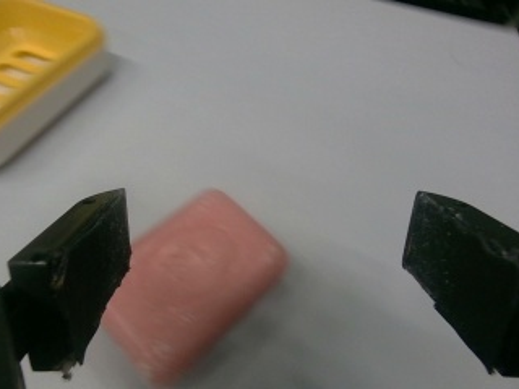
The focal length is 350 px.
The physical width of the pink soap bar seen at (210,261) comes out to 51 millimeters.
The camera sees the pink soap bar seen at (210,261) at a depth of 143 millimeters.
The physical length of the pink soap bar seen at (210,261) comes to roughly 72 millimeters.
